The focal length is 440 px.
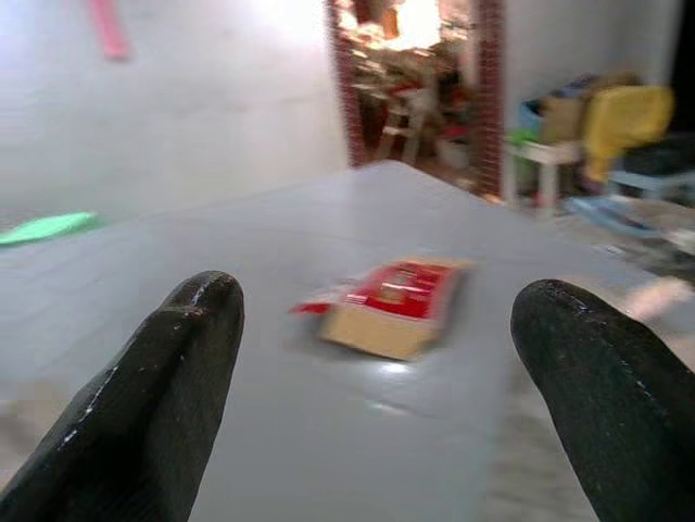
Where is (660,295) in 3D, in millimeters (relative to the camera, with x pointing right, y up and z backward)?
(231, -25, -328)

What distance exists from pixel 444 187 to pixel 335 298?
1.332 ft

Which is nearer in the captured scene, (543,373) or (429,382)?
(543,373)

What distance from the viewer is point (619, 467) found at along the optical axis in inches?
2.72

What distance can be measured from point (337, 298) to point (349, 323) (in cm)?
4.4

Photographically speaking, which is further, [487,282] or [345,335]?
[487,282]

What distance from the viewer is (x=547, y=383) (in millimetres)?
90

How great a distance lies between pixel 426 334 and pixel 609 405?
233mm

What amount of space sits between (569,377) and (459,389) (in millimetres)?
198

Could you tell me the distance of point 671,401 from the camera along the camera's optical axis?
0.204 feet

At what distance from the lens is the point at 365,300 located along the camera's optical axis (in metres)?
0.34

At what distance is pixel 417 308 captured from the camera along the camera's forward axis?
322 millimetres

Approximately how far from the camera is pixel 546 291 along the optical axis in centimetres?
9.2

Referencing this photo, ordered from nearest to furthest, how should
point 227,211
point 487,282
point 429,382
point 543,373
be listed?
1. point 543,373
2. point 429,382
3. point 487,282
4. point 227,211

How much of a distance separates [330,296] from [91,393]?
1.069ft

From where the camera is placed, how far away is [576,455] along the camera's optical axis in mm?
79

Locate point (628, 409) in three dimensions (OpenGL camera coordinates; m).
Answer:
(0.043, -0.023, -0.068)

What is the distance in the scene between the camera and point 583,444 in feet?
0.25

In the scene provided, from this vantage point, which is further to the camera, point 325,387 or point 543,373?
point 325,387

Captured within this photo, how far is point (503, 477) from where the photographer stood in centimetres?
21.6

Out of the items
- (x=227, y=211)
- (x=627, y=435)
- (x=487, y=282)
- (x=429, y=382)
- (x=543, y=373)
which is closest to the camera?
(x=627, y=435)

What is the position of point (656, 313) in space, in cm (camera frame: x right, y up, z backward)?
(21.5, -3.7, -30.9)
